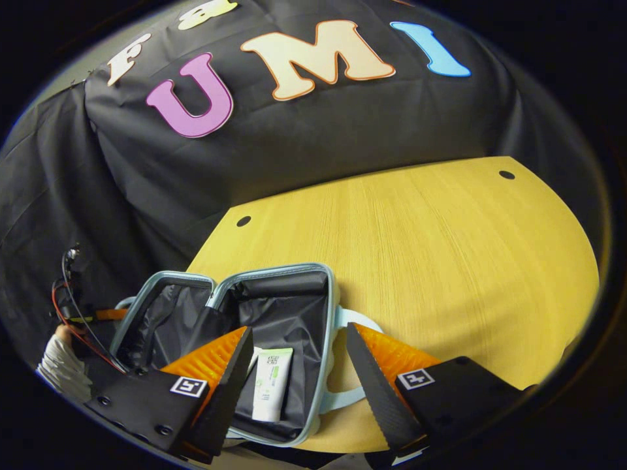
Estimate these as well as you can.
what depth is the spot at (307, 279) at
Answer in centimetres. 33.7 centimetres
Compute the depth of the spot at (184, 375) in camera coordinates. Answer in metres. 0.067 metres
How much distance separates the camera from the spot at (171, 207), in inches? 28.9 inches
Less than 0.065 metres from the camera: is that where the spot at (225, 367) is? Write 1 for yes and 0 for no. 0
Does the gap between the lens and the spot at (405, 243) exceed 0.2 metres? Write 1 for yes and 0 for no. 1
